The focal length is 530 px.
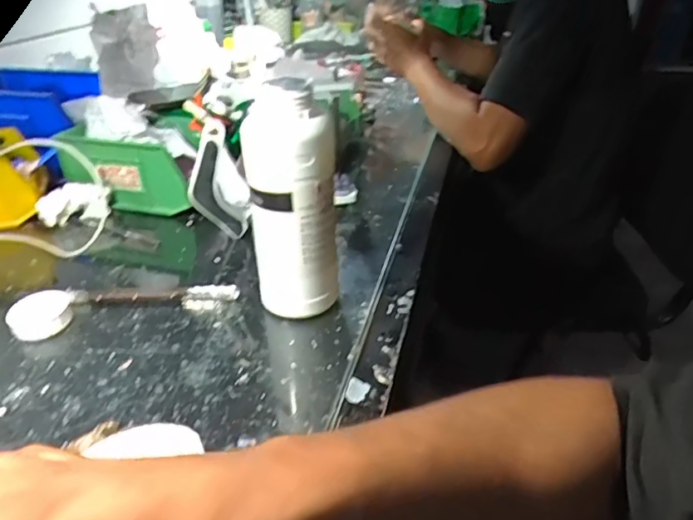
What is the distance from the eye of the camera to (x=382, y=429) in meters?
0.248

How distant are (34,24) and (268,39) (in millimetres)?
1448

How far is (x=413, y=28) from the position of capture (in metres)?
1.035

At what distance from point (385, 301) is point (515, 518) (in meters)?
0.232

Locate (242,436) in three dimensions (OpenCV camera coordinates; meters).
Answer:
(-0.069, 0.117, 0.350)

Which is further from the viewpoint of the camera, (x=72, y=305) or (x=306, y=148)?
(x=72, y=305)

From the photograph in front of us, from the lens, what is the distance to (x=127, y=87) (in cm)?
73.9

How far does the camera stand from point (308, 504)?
0.673 feet

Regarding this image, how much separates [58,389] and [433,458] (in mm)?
291

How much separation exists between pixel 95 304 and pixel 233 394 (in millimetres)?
182

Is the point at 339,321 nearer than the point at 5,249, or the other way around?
the point at 339,321

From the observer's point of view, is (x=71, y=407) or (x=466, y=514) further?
(x=71, y=407)

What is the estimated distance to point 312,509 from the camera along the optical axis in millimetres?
205

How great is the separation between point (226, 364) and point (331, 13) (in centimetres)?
153.8

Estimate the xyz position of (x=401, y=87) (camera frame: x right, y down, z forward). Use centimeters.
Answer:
(12.1, -37.9, 115.5)

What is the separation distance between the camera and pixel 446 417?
26.9cm

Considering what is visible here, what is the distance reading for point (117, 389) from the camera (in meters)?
0.388

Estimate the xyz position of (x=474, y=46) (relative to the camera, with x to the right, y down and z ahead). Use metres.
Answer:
(0.320, -0.533, 1.310)

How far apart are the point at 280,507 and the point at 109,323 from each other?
311mm

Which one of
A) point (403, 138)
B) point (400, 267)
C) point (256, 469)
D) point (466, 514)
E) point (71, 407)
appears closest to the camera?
point (256, 469)

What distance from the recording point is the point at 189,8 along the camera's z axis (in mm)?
1311

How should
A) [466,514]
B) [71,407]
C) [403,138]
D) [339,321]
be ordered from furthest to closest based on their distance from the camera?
[403,138]
[339,321]
[71,407]
[466,514]

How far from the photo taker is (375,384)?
38.7cm
